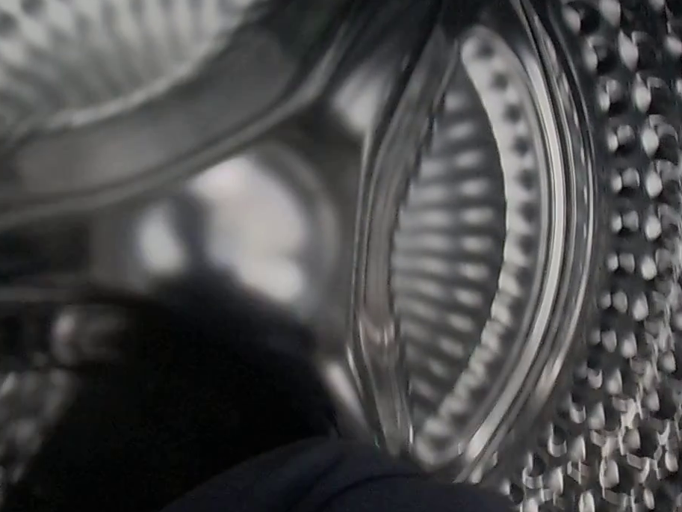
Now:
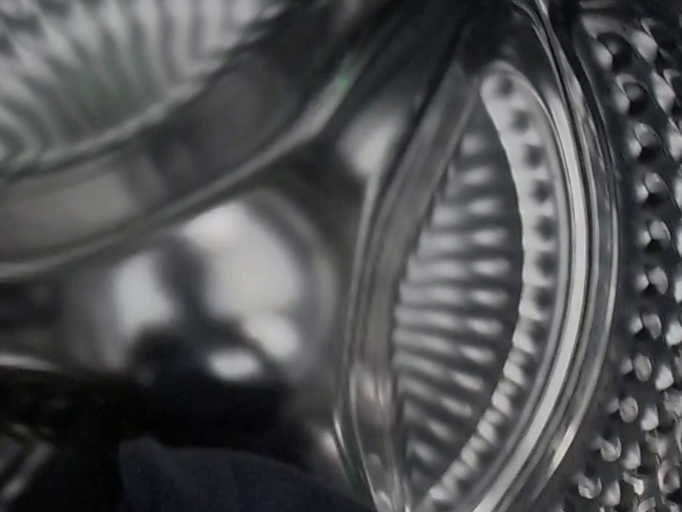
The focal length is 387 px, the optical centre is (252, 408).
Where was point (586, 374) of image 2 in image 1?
[569, 310]
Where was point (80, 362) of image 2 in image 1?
[109, 305]
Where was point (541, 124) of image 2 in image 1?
[518, 83]
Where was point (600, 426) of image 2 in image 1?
[585, 356]
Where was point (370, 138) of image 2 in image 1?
[362, 98]
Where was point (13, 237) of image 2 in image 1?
[42, 194]
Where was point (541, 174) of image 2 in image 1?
[521, 129]
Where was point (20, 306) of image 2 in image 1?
[51, 256]
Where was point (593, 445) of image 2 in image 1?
[579, 374]
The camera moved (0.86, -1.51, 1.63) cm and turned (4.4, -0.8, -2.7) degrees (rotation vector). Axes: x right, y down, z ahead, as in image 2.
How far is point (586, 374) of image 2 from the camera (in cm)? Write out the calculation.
Match in image 1: (569, 310)
Lens distortion: too large to triangulate
Depth ≈ 20.7 cm
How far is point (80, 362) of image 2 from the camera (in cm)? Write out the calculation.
Match in image 1: (109, 305)
Lens distortion: too large to triangulate
Depth ≈ 12.7 cm
